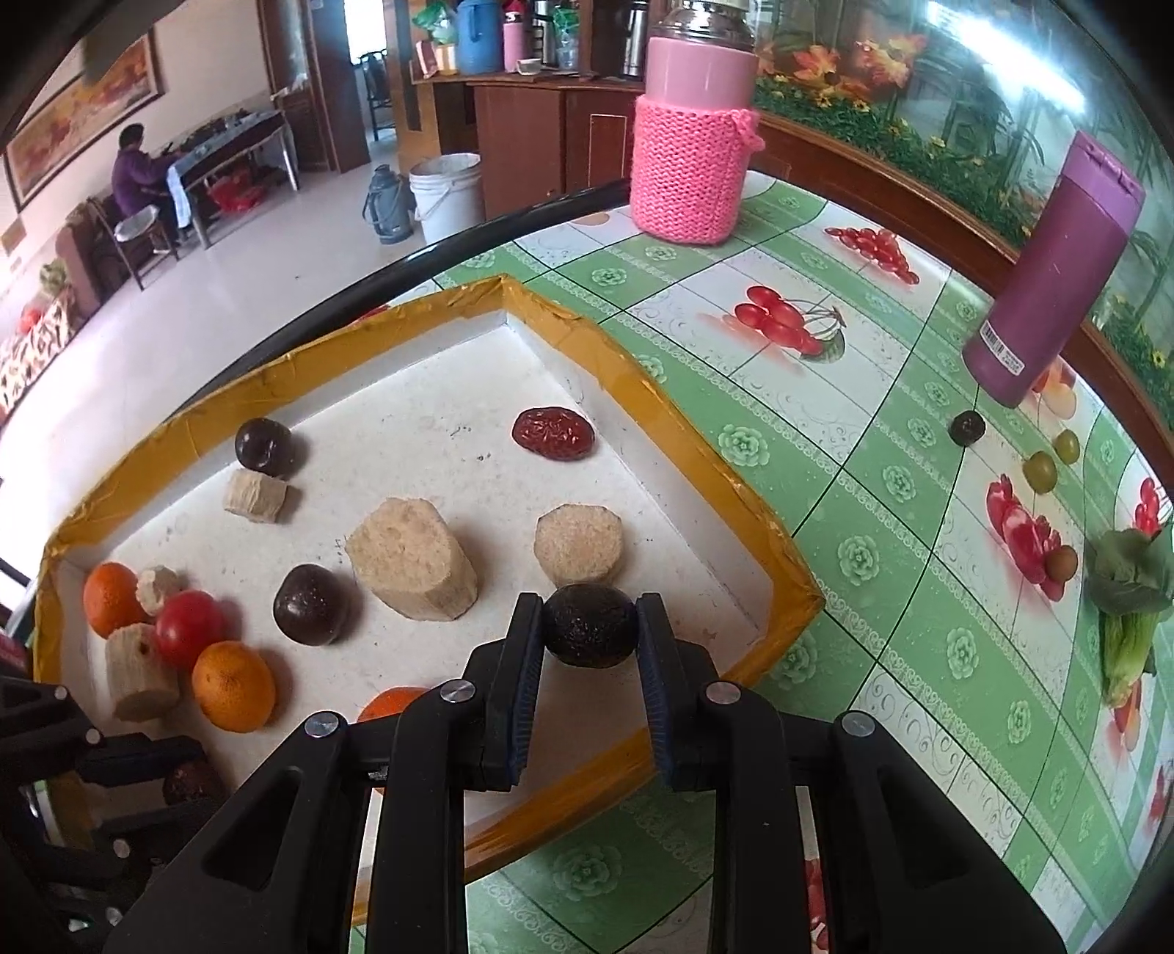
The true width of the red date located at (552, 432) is 0.019 m.
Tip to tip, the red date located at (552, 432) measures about 0.029 m.
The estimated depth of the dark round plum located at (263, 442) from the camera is 0.148 m.
